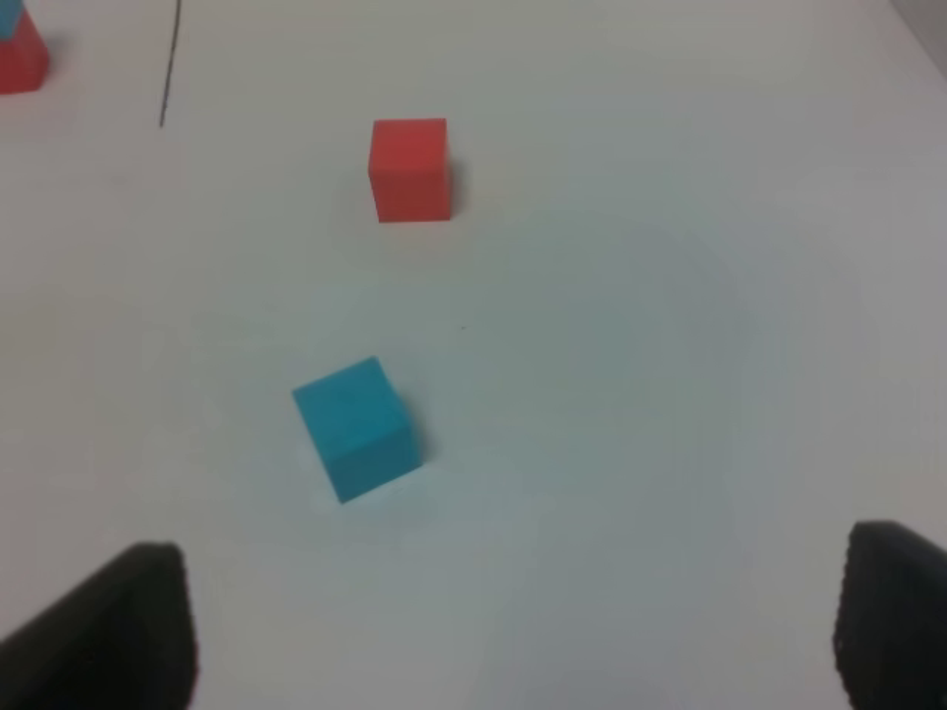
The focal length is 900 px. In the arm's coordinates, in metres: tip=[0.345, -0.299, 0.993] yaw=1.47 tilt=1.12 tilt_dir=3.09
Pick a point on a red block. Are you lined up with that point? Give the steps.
Red block: pixel (410, 169)
Where the gripper would land if lowered vertically: below the picture
Offset right in the picture ≈ -0.044 m
Offset up in the picture ≈ 0.328 m
Picture right, in the arm's axes = (cos(yaw), sin(yaw)) = (cos(1.47), sin(1.47)) = (0.101, 0.995)
Picture up, in the arm's axes = (-sin(yaw), cos(yaw)) = (-0.995, 0.101)
Move = offset right × picture right + offset up × picture up = -0.044 × (0.101, 0.995) + 0.328 × (-0.995, 0.101) = (-0.331, -0.011) m
Target = tip + move = (0.345, -0.299) + (-0.331, -0.011) = (0.014, -0.310) m
Distance to move = √((-0.331)² + (-0.011)²) = 0.331 m
Lined up (within 0.02 m)? 0.331 ≥ 0.02, so no
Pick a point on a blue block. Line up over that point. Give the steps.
Blue block: pixel (357, 426)
Where the gripper would land if lowered vertically: below the picture
Offset right in the picture ≈ -0.064 m
Offset up in the picture ≈ 0.169 m
Picture right, in the arm's axes = (cos(yaw), sin(yaw)) = (cos(1.47), sin(1.47)) = (0.101, 0.995)
Picture up, in the arm's axes = (-sin(yaw), cos(yaw)) = (-0.995, 0.101)
Move = offset right × picture right + offset up × picture up = -0.064 × (0.101, 0.995) + 0.169 × (-0.995, 0.101) = (-0.175, -0.047) m
Target = tip + move = (0.345, -0.299) + (-0.175, -0.047) = (0.170, -0.346) m
Distance to move = √((-0.175)² + (-0.047)²) = 0.181 m
Lined up before the move (within 0.02 m)? 0.181 ≥ 0.02, so no
